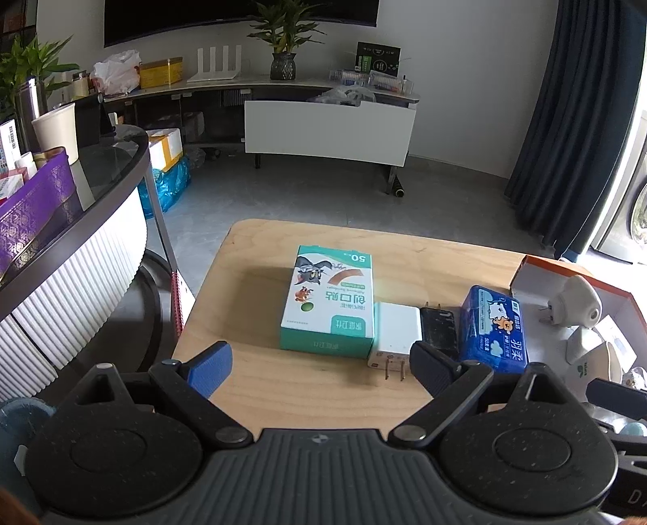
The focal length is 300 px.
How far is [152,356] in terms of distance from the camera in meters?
0.57

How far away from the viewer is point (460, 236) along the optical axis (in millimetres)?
1069

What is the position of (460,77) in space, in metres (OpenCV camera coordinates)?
(0.659, -0.936, 1.092)

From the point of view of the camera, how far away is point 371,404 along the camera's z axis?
20.2 centimetres

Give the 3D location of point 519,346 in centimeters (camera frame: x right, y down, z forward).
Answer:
(16.5, 6.0, 20.7)

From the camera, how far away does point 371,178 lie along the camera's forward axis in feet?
4.35

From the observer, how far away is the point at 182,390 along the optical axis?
7.6 centimetres

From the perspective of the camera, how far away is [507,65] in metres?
0.98

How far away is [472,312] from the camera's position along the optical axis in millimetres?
234

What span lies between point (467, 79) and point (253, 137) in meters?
1.05

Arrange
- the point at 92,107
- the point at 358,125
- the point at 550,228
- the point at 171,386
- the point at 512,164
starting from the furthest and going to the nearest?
the point at 512,164
the point at 550,228
the point at 358,125
the point at 92,107
the point at 171,386

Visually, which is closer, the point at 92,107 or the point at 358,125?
the point at 92,107

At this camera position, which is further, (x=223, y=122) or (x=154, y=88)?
(x=223, y=122)

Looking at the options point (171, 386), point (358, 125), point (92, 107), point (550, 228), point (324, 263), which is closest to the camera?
point (171, 386)

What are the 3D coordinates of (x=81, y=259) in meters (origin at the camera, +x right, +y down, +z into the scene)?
(-0.328, -0.021, 0.317)

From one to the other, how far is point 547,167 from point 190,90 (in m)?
1.52

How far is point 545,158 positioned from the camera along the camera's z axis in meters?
1.01

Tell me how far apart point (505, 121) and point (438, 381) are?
5.380 feet

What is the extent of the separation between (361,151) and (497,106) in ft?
2.81

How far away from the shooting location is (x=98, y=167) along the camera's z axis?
345mm

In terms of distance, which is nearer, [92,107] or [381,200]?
[92,107]

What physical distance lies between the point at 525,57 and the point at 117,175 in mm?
1679

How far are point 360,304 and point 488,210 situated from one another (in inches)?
51.98
